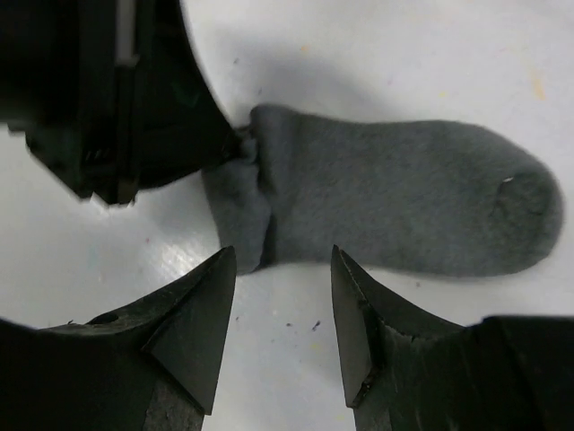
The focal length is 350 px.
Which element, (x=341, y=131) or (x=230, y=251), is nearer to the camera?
(x=230, y=251)

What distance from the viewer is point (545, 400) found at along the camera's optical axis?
0.095 feet

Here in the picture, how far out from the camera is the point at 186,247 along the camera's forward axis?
0.218 metres

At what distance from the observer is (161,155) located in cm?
15.9

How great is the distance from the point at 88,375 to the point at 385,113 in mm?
204

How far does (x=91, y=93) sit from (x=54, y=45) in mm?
15

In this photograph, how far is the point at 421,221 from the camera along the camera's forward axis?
202mm

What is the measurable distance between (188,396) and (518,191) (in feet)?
0.635

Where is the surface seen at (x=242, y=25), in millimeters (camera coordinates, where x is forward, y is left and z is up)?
(229, 34, 123)

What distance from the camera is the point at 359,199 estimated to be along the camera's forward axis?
0.207 m

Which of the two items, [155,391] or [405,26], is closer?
[155,391]

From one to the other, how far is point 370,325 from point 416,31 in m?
0.208

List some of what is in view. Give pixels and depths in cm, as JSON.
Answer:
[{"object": "sock", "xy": [404, 206], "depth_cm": 20.4}]

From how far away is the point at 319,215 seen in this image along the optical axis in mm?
209

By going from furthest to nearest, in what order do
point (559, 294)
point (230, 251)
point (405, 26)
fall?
point (405, 26) > point (559, 294) > point (230, 251)

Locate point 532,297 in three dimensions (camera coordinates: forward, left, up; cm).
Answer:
(19.8, -13.5, -4.8)

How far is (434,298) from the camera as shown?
20.2 centimetres

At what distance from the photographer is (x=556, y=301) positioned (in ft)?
0.644
